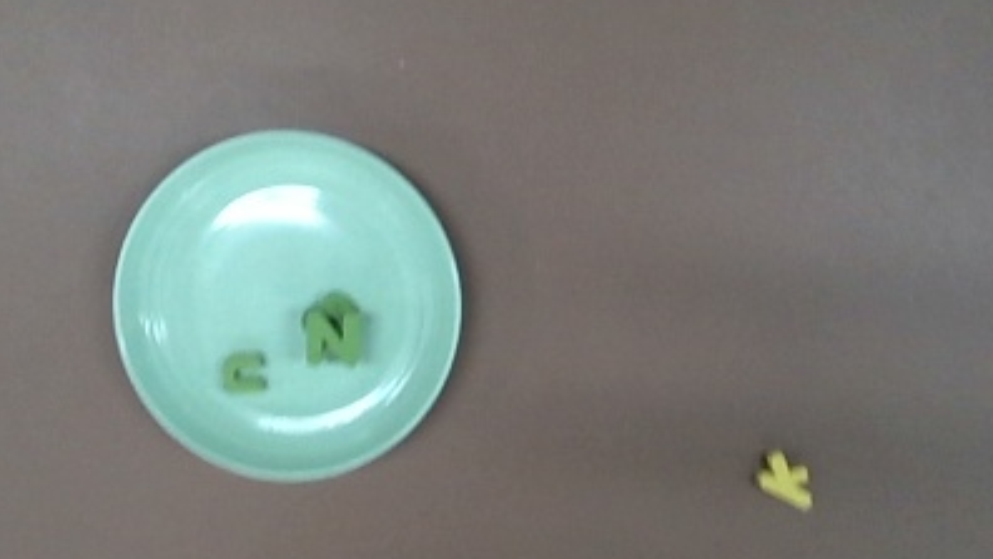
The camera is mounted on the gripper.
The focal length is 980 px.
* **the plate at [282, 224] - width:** 0.199 m
